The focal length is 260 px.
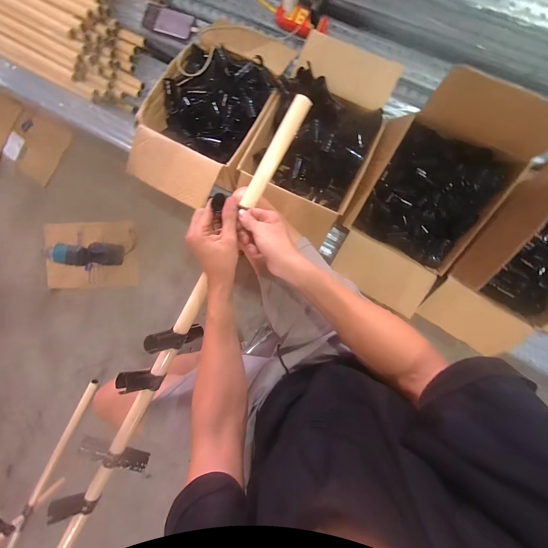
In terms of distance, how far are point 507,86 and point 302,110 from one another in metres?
0.386

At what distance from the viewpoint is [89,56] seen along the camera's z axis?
30.94 inches

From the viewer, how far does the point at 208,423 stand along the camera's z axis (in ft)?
1.208

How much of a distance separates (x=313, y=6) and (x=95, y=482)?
49.44 inches

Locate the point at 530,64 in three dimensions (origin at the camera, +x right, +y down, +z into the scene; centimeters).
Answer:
(67.3, -55.2, 69.4)

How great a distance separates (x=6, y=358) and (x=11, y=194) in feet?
2.245

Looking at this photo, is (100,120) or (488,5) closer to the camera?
(488,5)

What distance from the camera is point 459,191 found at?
66.5cm

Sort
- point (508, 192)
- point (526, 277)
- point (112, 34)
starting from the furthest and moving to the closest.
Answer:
point (112, 34) > point (526, 277) > point (508, 192)

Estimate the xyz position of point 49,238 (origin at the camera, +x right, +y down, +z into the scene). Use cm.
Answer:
(-86.9, -13.9, 100.1)

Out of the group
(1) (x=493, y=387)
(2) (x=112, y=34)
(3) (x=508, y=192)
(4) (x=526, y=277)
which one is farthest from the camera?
(2) (x=112, y=34)

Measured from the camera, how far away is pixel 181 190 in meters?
0.681

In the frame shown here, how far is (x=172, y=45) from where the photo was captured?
0.845 m

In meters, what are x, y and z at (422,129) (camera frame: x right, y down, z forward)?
(0.361, -0.351, 0.640)

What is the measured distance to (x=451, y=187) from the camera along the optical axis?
0.670m

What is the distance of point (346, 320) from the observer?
1.208 ft

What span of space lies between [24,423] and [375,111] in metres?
1.728

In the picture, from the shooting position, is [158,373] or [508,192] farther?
[508,192]

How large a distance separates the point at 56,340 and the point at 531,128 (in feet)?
5.189

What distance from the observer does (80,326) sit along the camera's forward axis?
1065 millimetres

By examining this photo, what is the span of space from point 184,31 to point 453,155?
893mm

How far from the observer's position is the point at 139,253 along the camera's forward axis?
1011mm

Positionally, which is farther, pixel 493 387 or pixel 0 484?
pixel 0 484
